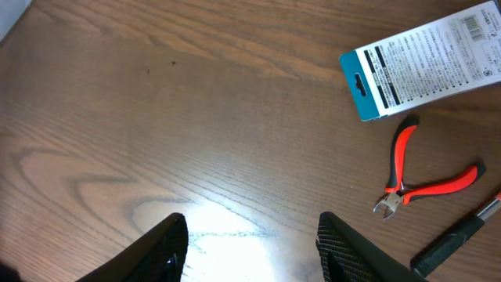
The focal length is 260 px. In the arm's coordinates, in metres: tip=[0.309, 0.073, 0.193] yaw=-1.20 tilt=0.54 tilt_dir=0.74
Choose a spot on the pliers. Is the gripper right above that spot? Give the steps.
Pliers: at (401, 194)
Spot straight below the gripper: (285, 182)
Offset right in the picture ≈ 0.122 m
Offset up in the picture ≈ -0.010 m
Picture right, in the arm's axes = (cos(yaw), sin(yaw)) = (cos(-1.20), sin(-1.20)) = (0.362, -0.932)
Picture up, in the arm's axes = (-sin(yaw), cos(yaw)) = (0.932, 0.362)
Move = offset right × picture right + offset up × picture up = 0.122 × (0.362, -0.932) + (-0.010) × (0.932, 0.362) = (0.035, -0.117) m
Target = tip + move = (0.309, 0.073) + (0.035, -0.117) = (0.344, -0.044) m
Distance to move = √(0.035² + (-0.117)²) = 0.122 m
Lined up (within 0.02 m)? 0.122 ≥ 0.02, so no
